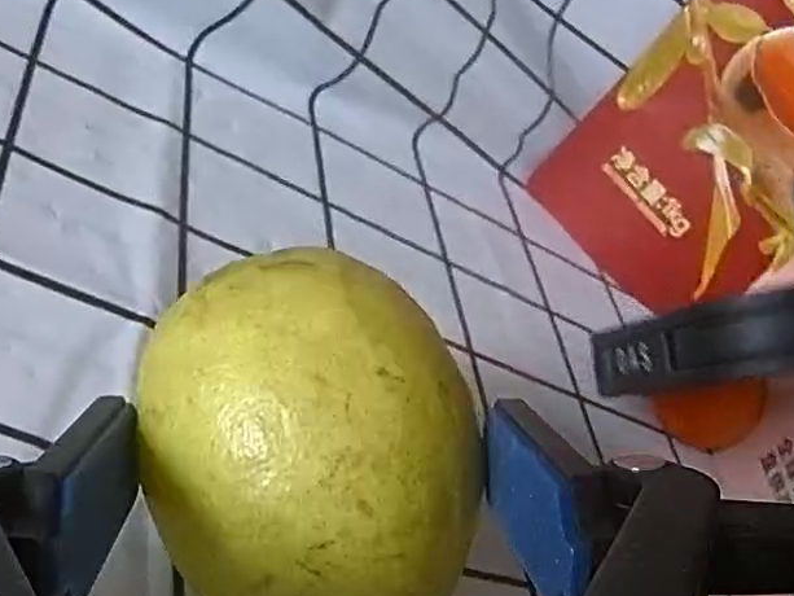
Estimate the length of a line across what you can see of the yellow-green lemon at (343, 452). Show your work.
True span ~ 4.6 cm
Edges: (140, 472), (476, 440)
Apparent span = sqrt((476 - 140)**2 + (472 - 440)**2) = 338 px
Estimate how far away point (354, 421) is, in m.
0.119
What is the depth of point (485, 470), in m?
0.132
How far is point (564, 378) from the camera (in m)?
0.297
